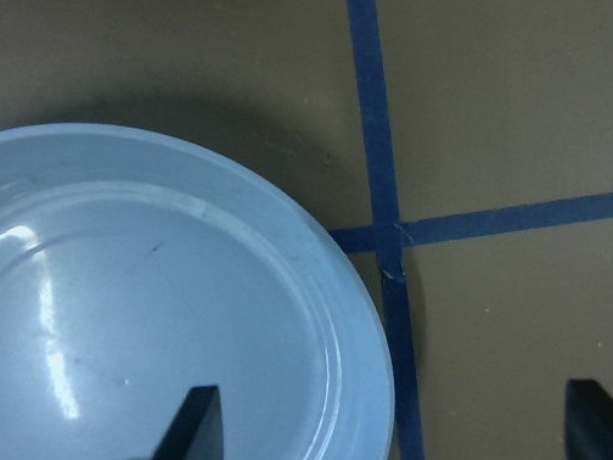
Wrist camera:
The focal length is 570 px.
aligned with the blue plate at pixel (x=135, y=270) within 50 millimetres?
No
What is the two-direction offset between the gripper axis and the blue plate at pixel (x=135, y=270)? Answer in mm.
88 millimetres left, 26 millimetres up
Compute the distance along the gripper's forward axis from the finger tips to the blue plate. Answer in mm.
43 millimetres
